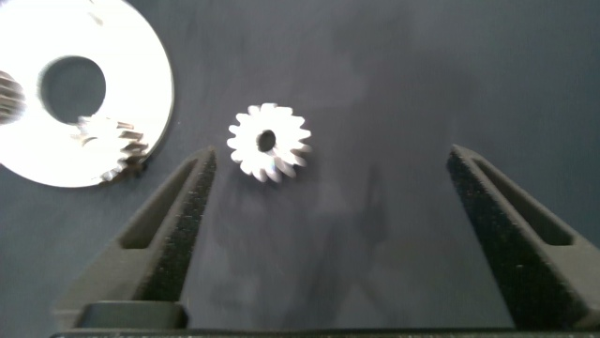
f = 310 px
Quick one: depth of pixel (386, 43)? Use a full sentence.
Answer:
Measured from the camera, pixel (386, 43) is 8.7 inches away.
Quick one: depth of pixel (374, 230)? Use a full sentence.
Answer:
Measured from the camera, pixel (374, 230) is 9.0 inches away.
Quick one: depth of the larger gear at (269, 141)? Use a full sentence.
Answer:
Measured from the camera, the larger gear at (269, 141) is 8.0 inches away.
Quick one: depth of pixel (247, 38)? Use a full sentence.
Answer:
Measured from the camera, pixel (247, 38) is 8.5 inches away.
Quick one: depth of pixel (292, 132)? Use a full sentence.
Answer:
Measured from the camera, pixel (292, 132) is 7.7 inches away.
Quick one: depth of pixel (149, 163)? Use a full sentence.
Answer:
Measured from the camera, pixel (149, 163) is 8.6 inches away.
